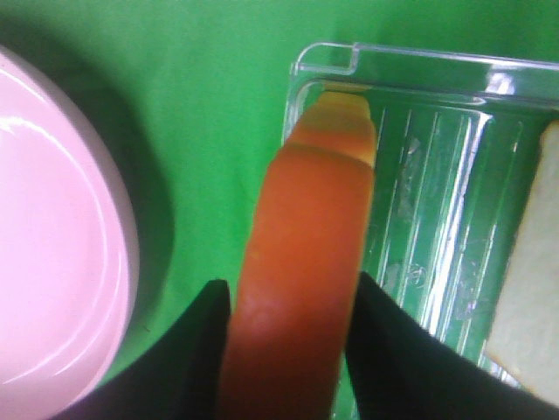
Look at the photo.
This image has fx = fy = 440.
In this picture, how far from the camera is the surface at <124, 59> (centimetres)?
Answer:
Roughly 20.5 cm from the viewpoint.
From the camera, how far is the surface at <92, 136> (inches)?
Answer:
It's 7.4 in away.
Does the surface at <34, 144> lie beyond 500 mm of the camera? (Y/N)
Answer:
N
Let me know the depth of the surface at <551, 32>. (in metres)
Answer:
Depth: 0.183 m.
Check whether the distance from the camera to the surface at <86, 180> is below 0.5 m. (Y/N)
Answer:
Y
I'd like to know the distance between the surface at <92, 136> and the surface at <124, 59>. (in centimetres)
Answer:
It comes to 4.1 cm.
